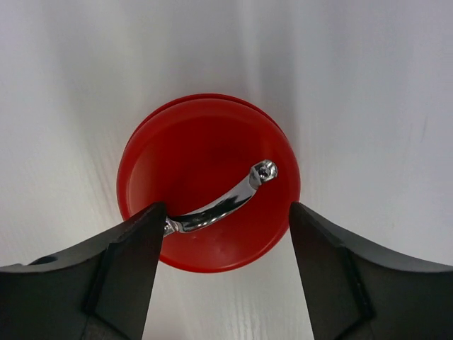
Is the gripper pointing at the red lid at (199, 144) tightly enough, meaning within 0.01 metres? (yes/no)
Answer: no
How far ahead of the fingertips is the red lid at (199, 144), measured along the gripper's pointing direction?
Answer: 1.6 centimetres
